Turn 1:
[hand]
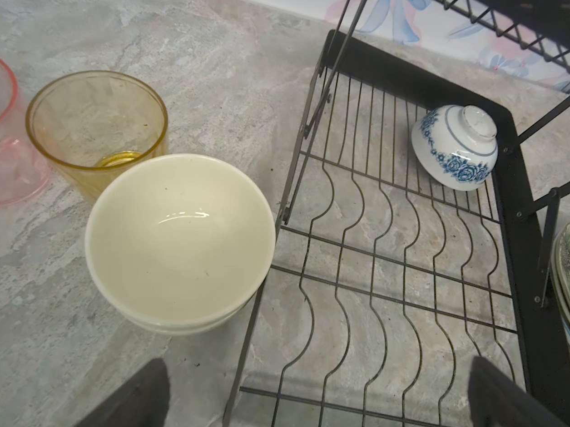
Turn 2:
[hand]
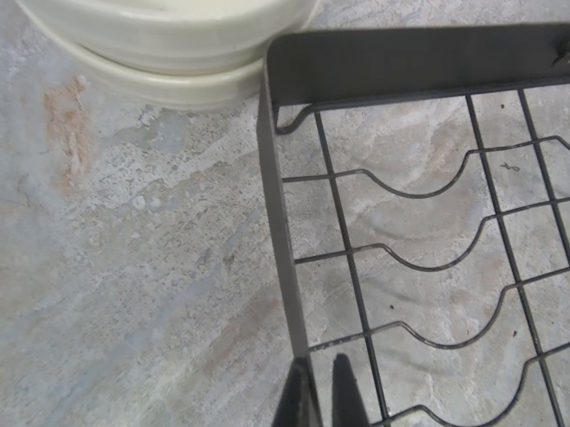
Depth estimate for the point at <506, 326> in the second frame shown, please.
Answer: Its depth is about 170 millimeters.
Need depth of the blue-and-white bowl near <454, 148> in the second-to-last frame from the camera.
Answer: It's about 336 millimeters away.
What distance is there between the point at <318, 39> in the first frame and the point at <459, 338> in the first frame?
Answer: Approximately 427 millimeters.
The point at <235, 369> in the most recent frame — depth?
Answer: Roughly 155 millimeters from the viewpoint.
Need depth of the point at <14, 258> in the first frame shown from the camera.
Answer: It's roughly 264 millimeters from the lens.
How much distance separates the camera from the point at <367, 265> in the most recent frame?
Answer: It's 167 millimeters away.
